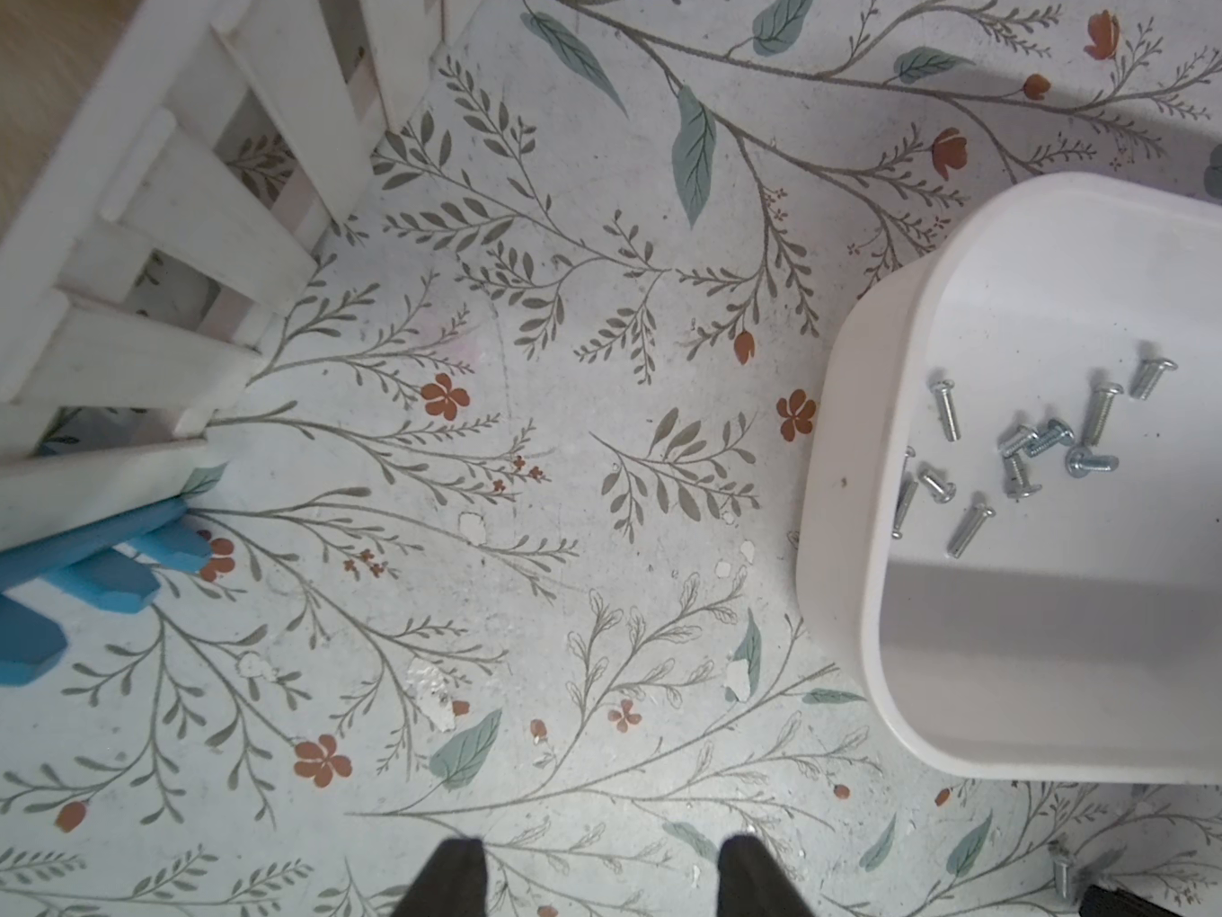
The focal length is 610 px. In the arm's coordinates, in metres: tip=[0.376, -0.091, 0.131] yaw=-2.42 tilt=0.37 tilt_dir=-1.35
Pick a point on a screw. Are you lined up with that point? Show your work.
Screw: at (1105, 390)
Where the gripper would land: (549, 625)
Offset right in the picture: about 0.218 m
Offset up in the picture: about 0.080 m
Picture right, in the arm's axes = (cos(yaw), sin(yaw)) = (cos(-2.42), sin(-2.42)) = (-0.751, -0.661)
Picture up, in the arm's axes = (-sin(yaw), cos(yaw)) = (0.661, -0.751)
Move = offset right * picture right + offset up * picture up = 0.218 * (-0.751, -0.661) + 0.080 * (0.661, -0.751) = (-0.111, -0.204) m
Target = tip + move = (0.376, -0.091) + (-0.111, -0.204) = (0.265, -0.295) m
Distance to move = sqrt((-0.111)^2 + (-0.204)^2) = 0.232 m
Lined up (within 0.02 m)? 0.232 >= 0.02, so no
